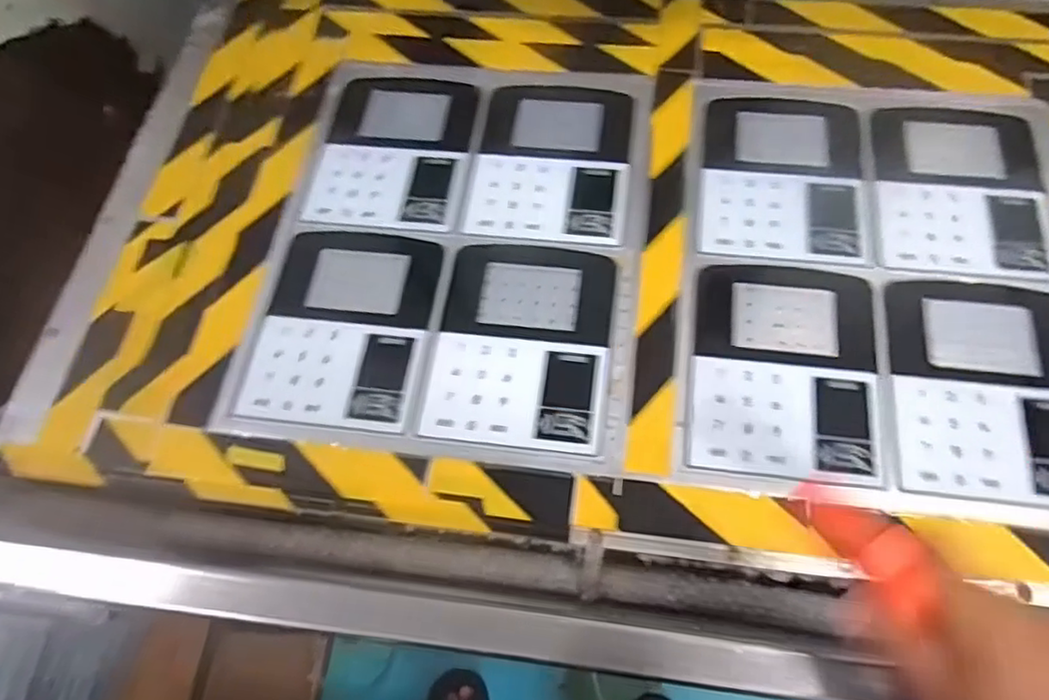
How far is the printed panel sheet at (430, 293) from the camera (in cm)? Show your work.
Edges: (223, 386), (629, 384)
True size ≈ 36.9 cm
Apparent size = √((629 - 223)² + (386 - 384)²) = 406 px
Focal length ≈ 660 px
Distance = focal length × true size / apparent size = 660 × 36.9 / 406 = 60.0 cm
